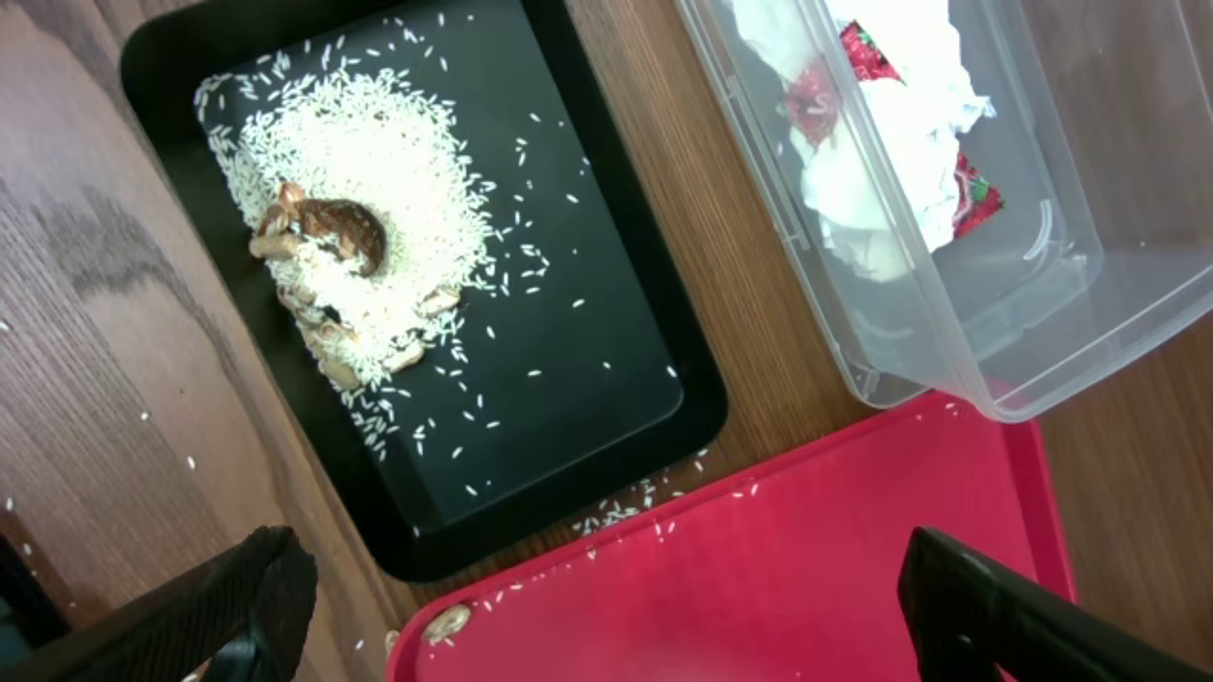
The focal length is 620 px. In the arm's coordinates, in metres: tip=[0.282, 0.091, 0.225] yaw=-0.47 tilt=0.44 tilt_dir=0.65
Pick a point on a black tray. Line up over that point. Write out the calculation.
Black tray: pixel (599, 425)
Spot straight below the gripper: (514, 375)
Error right in the picture ≈ 0.047 m
Error up in the picture ≈ -0.028 m
Picture right, in the arm's axes = (cos(yaw), sin(yaw)) = (cos(-0.47), sin(-0.47)) = (0.892, -0.453)
Picture up, in the arm's axes = (-sin(yaw), cos(yaw)) = (0.453, 0.892)
Move = error right · picture right + error up · picture up = 0.047 · (0.892, -0.453) + (-0.028) · (0.453, 0.892) = (0.029, -0.046) m
Goal = tip + move = (0.282, 0.091) + (0.029, -0.046) = (0.311, 0.045) m
Length of the move = √(0.029² + (-0.046)²) = 0.054 m
Lined up before the move (within 0.02 m)? 0.054 ≥ 0.02, so no
